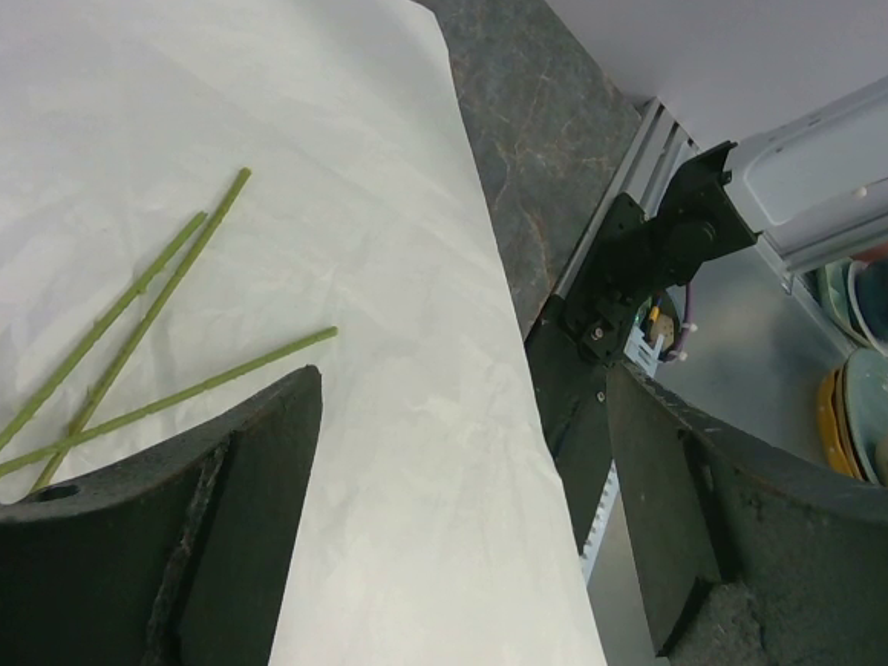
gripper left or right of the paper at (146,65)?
right
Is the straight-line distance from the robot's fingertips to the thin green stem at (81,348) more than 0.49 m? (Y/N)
N.
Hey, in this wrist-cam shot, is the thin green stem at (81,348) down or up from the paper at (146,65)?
down
